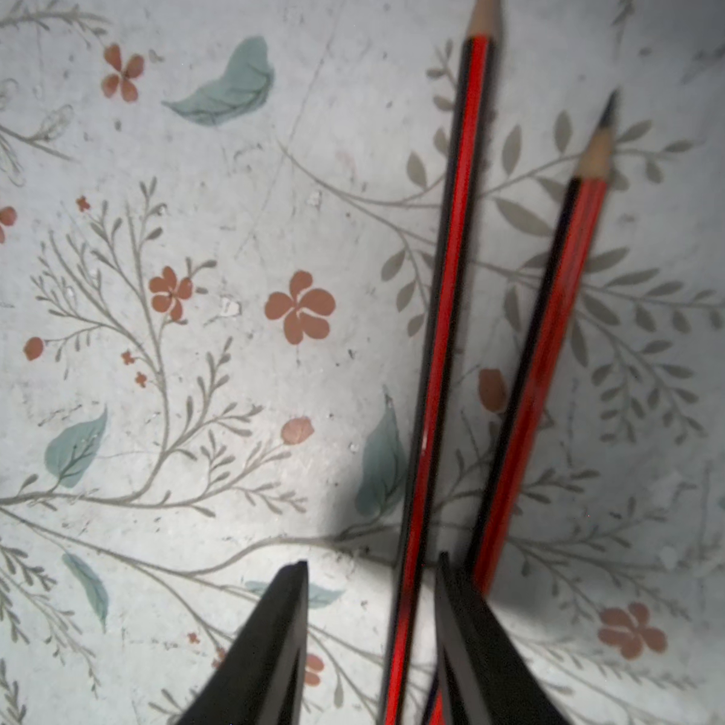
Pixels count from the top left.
finger-to-red-and-black pencil at 471,104 gap: 100 mm
